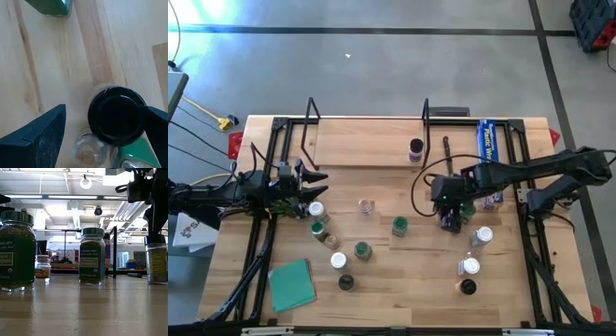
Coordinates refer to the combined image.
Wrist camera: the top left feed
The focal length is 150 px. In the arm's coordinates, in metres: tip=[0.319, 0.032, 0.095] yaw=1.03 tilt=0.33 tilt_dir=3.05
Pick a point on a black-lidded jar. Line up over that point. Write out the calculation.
Black-lidded jar: at (117, 120)
Going straight down, the gripper lands at: (105, 109)
Offset right in the image ~ 0.009 m
Offset up in the image ~ -0.007 m
Image right, in the arm's axes = (cos(yaw), sin(yaw)) = (cos(1.03), sin(1.03)) = (0.515, 0.857)
Image up, in the arm's axes = (-sin(yaw), cos(yaw)) = (-0.857, 0.515)
Move = offset right * image right + offset up * image up = 0.009 * (0.515, 0.857) + (-0.007) * (-0.857, 0.515) = (0.011, 0.004) m
New position = tip + move = (0.319, 0.032) + (0.011, 0.004) = (0.330, 0.036) m
Distance to move = sqrt(0.011**2 + 0.004**2) = 0.012 m
Lined up to begin with (within 0.02 m)? 0.012 < 0.02, so yes
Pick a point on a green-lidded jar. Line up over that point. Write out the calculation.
Green-lidded jar: at (134, 156)
Going straight down, the gripper lands at: (105, 109)
Offset right in the image ~ 0.027 m
Offset up in the image ~ -0.053 m
Image right, in the arm's axes = (cos(yaw), sin(yaw)) = (cos(1.03), sin(1.03)) = (0.515, 0.857)
Image up, in the arm's axes = (-sin(yaw), cos(yaw)) = (-0.857, 0.515)
Move = offset right * image right + offset up * image up = 0.027 * (0.515, 0.857) + (-0.053) * (-0.857, 0.515) = (0.059, -0.004) m
New position = tip + move = (0.319, 0.032) + (0.059, -0.004) = (0.378, 0.028) m
Distance to move = sqrt(0.059**2 + (-0.004)**2) = 0.059 m
Lined up to begin with (within 0.02 m)? 0.059 >= 0.02, so no
